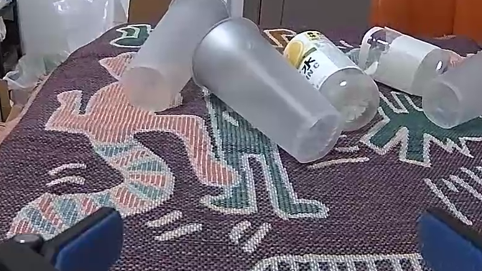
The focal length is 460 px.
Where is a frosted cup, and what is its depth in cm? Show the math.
Location: (234, 63)
Edges: (204, 37), (337, 139)
Size in pixels = sqrt((337 - 204)**2 + (139 - 37)**2) = 168 px
Physical size ~ 15.8 cm
Depth = focal length * physical size / size in pixels = 460 * 15.8 / 168 = 43.3 cm
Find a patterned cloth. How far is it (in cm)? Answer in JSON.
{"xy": [241, 240], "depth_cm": 30.1}
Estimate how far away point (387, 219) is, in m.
0.332
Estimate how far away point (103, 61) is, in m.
0.534
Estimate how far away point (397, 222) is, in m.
0.329
